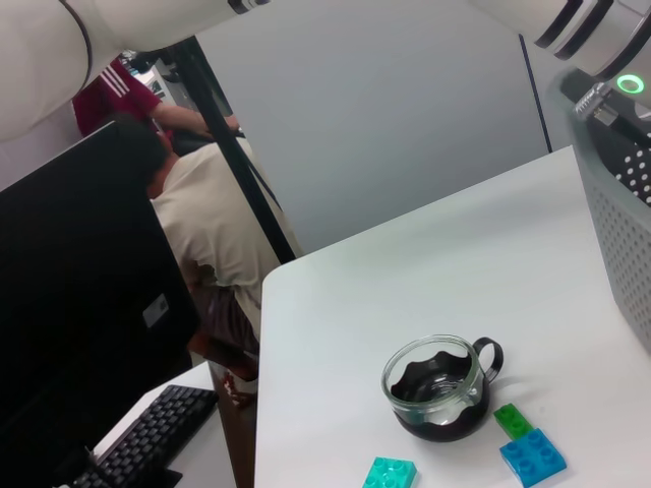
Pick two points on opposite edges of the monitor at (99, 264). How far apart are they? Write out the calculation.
Actual size: about 41.1 cm
Edge pixels: (99, 129), (99, 440)
Size in the image = 440 - 129 = 311 px
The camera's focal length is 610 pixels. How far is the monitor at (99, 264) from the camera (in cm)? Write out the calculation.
Depth = focal length * actual size / size in the image = 610 * 41.1 / 311 = 80.6 cm
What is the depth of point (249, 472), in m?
0.87
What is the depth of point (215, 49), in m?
0.80
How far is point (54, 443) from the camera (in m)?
0.76
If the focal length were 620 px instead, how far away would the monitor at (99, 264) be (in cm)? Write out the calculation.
Depth = focal length * actual size / size in the image = 620 * 41.1 / 311 = 81.9 cm
